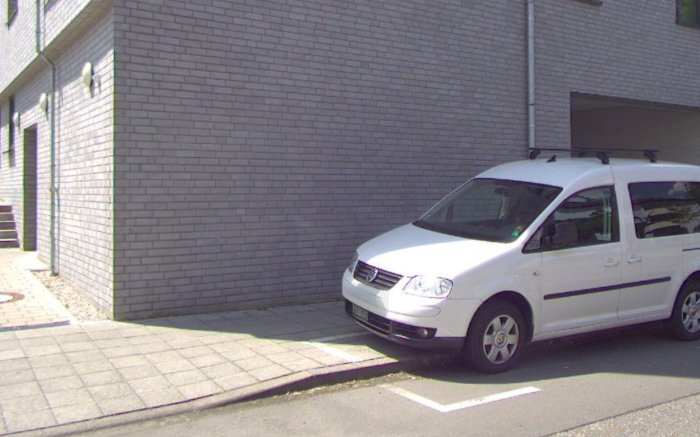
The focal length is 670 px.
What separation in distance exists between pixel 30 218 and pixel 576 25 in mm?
10483

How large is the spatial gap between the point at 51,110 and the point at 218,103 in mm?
3371

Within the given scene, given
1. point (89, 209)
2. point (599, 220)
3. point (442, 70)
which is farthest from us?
point (442, 70)

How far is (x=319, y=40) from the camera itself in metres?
8.35

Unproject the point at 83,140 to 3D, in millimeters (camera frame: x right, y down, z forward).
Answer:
(-3160, -886, 7814)

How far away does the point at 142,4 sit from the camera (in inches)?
276

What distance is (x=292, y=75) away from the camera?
319 inches

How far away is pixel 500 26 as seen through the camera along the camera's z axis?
1019cm

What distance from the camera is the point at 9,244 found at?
12052 millimetres

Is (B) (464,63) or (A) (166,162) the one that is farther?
(B) (464,63)

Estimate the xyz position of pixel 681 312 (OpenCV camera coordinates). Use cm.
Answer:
(345, 94, 708)

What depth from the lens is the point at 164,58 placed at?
23.8 feet

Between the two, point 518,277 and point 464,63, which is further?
point 464,63

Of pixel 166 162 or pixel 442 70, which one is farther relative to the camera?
pixel 442 70

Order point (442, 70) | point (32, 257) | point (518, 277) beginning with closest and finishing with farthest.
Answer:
point (518, 277) → point (442, 70) → point (32, 257)

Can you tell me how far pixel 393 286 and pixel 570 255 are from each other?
1.70 meters

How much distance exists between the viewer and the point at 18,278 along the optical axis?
27.9ft

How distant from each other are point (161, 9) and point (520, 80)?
581cm

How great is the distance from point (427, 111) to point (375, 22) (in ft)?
4.69

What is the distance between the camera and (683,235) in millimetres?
7017

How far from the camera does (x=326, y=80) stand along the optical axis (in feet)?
27.7

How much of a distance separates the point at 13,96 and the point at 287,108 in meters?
7.41

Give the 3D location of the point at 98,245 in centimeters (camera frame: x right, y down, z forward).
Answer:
(-279, 28, 735)
